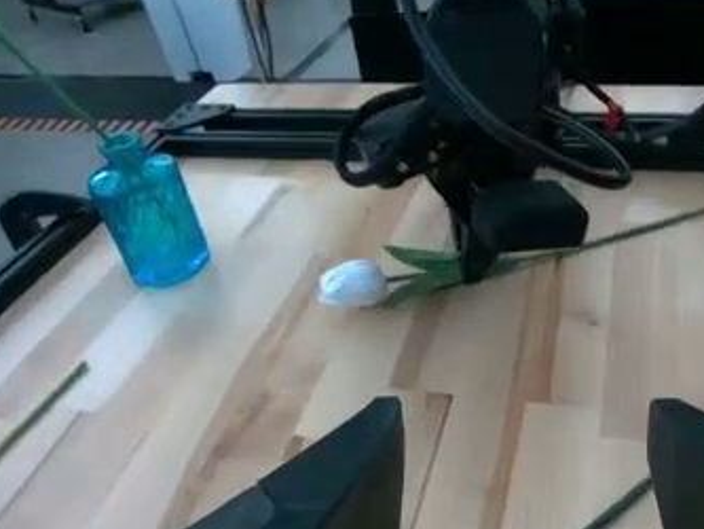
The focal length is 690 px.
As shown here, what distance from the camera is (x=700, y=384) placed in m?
0.37

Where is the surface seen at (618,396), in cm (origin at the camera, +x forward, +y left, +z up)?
(37.7, -15.5, -7.7)

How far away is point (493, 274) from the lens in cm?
49.1

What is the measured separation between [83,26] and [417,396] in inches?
170.59

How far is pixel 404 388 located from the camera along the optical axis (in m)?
0.42

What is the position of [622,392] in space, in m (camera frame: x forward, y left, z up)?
(0.379, -0.159, -0.075)

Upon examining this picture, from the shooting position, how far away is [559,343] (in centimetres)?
42.2

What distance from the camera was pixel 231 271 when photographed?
1.816 ft

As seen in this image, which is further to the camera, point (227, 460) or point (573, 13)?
point (573, 13)

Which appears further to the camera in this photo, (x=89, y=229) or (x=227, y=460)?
(x=89, y=229)

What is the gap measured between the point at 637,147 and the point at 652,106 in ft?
0.35

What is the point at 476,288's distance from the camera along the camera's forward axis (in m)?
0.48

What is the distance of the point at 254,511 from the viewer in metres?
0.07

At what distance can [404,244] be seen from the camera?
54.2 centimetres

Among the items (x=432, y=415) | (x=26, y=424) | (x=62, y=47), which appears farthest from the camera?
(x=62, y=47)

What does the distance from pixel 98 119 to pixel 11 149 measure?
1.139ft

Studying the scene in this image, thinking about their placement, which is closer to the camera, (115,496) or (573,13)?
(115,496)

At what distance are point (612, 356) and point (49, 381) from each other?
36.8 cm

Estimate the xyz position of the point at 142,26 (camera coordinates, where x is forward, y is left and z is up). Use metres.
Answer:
(4.100, 1.125, 1.306)

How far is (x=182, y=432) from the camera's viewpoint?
424 millimetres

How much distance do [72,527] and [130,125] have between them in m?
2.85

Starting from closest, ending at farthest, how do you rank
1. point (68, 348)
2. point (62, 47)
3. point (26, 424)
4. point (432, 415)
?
point (432, 415), point (26, 424), point (68, 348), point (62, 47)

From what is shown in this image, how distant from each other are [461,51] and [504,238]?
0.330 feet
